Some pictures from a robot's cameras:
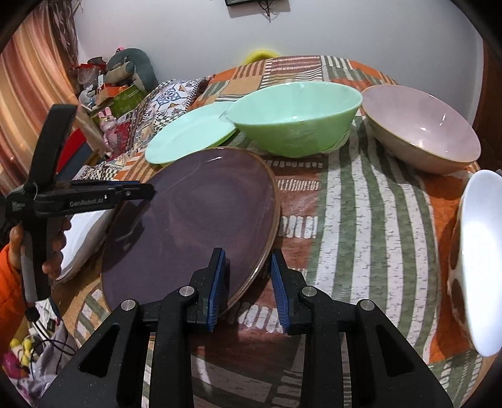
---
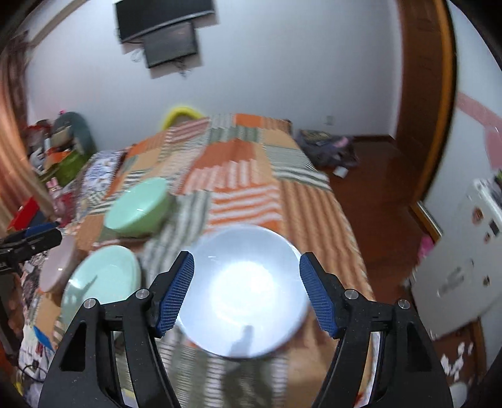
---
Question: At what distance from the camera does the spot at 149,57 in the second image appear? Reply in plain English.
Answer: I'd estimate 37.7 inches.

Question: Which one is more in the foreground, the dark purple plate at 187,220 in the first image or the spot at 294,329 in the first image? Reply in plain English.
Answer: The spot at 294,329 in the first image, I think.

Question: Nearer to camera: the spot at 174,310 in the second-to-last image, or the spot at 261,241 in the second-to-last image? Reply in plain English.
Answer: Pretty sure it's the spot at 174,310 in the second-to-last image.

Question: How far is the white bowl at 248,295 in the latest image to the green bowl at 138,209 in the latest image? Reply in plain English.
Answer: Estimated: 11.5 inches.

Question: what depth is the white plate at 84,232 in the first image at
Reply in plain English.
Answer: About 6.4 inches.

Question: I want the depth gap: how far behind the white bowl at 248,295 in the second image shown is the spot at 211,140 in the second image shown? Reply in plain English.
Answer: Around 16.8 inches deeper.

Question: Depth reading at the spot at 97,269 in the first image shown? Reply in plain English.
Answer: Roughly 7.0 inches from the viewpoint.

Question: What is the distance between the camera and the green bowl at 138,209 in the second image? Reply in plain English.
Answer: Its depth is about 14.4 inches.

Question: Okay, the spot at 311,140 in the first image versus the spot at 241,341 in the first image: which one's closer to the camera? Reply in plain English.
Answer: The spot at 241,341 in the first image.

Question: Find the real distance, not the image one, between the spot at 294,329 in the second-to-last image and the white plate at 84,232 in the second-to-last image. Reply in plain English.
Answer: Looks like 8.9 inches.

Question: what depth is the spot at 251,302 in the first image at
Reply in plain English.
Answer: Looks like 4.5 inches.

